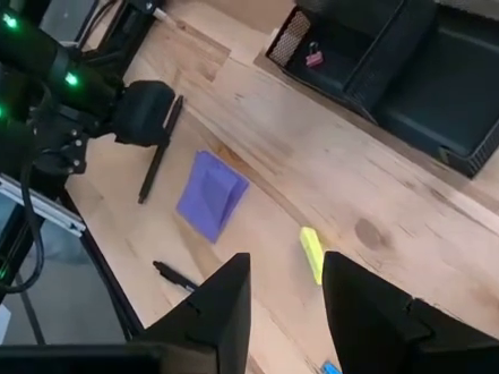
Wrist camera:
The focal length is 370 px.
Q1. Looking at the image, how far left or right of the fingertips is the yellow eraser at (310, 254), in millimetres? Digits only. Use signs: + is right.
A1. +35

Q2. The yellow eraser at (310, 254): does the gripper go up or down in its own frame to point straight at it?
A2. down

